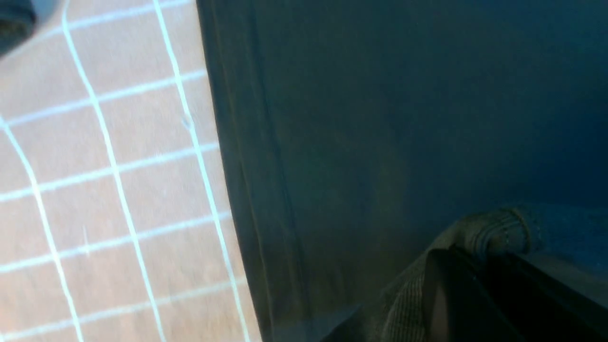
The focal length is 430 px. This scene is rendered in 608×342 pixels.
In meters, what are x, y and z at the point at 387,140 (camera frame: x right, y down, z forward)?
(0.045, -0.019, 0.236)

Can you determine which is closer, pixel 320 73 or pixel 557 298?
pixel 557 298

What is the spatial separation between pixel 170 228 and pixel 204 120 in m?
0.06

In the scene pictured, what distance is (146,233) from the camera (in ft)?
0.80

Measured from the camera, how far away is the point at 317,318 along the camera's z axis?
24.8cm

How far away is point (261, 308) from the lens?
9.79 inches

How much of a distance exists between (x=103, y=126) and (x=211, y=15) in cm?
8.5

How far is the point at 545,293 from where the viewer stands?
9.2 centimetres

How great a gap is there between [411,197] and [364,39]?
90 mm

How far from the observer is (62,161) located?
0.786 ft

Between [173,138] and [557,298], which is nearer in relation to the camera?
[557,298]

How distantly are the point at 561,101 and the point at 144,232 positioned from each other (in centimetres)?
24.1

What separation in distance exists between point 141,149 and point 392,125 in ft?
0.46

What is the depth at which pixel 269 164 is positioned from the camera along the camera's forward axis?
0.24 m

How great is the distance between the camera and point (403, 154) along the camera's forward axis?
0.779 feet

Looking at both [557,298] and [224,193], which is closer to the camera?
[557,298]

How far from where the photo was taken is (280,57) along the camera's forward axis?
231 millimetres

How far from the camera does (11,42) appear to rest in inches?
8.81

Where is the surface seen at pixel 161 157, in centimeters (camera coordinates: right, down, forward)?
(-8.0, -1.0, 23.9)

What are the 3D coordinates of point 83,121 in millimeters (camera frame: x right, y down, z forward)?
(-122, -30, 237)

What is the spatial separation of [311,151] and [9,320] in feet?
0.67
